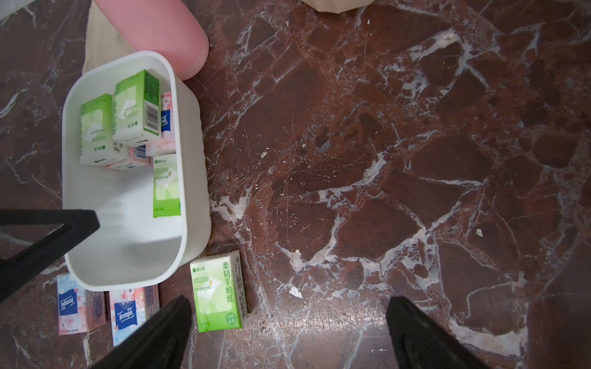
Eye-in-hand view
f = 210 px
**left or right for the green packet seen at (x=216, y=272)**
Left.

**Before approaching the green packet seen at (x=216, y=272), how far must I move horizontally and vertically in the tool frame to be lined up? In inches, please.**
Left by 3.3 in / down by 3.8 in.

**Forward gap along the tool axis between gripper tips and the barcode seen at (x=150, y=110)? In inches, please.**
Approx. 7.6 in.

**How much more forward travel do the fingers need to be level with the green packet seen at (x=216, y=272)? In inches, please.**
Approx. 4.1 in.

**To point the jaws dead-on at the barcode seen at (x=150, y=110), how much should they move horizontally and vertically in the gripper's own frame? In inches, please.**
Left by 6.5 in / up by 2.1 in.

